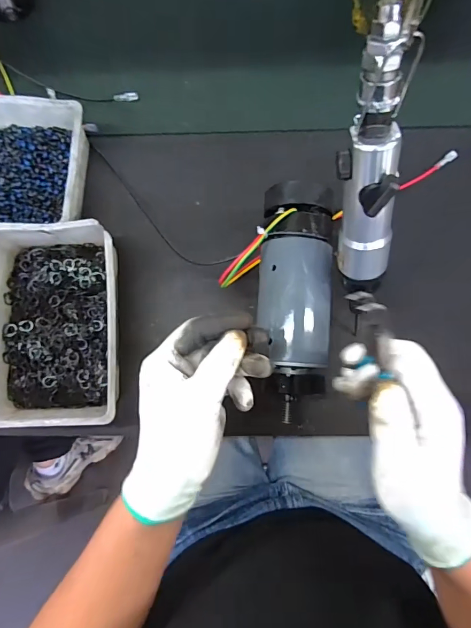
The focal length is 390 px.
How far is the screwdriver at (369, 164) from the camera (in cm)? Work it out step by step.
Edges: (379, 6), (358, 290)
Real size parallel to the image plane: about 20.3 cm
Size in the image = sqrt((379 - 358)^2 + (290 - 6)^2) = 285 px
Depth = focal length * real size / size in the image = 390 * 20.3 / 285 = 27.8 cm
